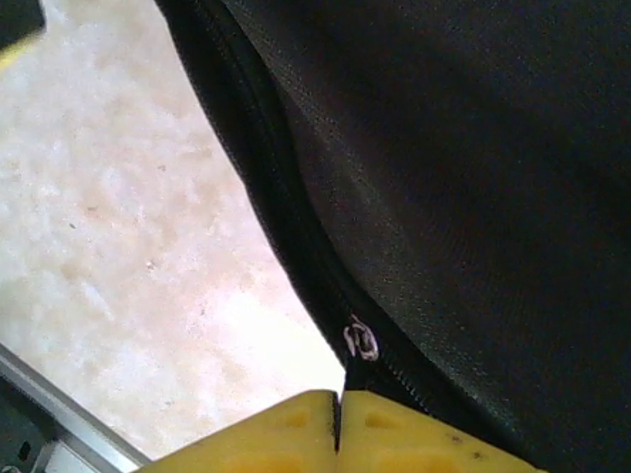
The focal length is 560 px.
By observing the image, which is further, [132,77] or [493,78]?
[132,77]

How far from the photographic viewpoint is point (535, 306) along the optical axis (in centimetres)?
13.5

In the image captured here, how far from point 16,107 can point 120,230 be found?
95 mm

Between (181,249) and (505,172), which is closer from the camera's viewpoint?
(505,172)

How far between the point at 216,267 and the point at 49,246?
102mm

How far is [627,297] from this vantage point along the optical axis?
5.37 inches

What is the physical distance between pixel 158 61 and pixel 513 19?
19.4cm

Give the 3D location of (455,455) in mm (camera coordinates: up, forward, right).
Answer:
(-28, 71, 18)

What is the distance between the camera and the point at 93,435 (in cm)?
30.5

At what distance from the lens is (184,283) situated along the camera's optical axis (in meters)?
0.278

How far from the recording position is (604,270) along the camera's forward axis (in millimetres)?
136

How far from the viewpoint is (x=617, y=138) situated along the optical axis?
0.131 m

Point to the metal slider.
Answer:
[364, 340]

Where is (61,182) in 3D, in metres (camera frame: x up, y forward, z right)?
(0.029, 0.300, -0.135)

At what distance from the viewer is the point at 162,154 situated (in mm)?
278

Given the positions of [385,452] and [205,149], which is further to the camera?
[205,149]

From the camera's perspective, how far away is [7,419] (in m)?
0.309

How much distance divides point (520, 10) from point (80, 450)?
30.2 centimetres
